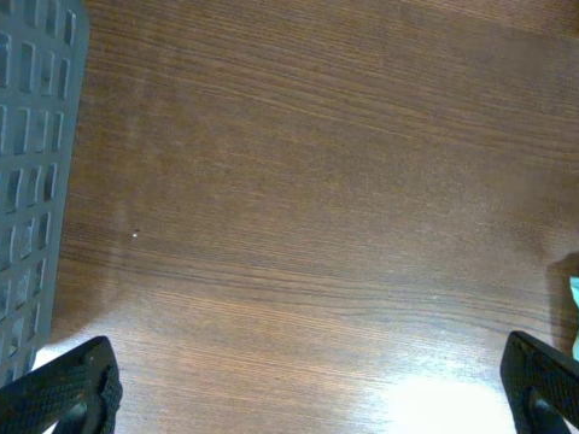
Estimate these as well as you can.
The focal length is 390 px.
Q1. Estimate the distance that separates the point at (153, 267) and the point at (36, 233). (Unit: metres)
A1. That's roughly 0.092 m.

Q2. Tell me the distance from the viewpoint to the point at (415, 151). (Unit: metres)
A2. 0.335 m or so.

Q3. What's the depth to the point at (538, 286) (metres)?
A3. Looks like 0.354 m.

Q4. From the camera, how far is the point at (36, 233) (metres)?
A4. It's about 0.310 m away.

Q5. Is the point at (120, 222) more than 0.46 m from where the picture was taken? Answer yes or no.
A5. no

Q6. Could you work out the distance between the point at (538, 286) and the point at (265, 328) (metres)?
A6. Somewhere around 0.260 m.

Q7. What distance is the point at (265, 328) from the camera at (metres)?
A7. Maybe 0.365 m.

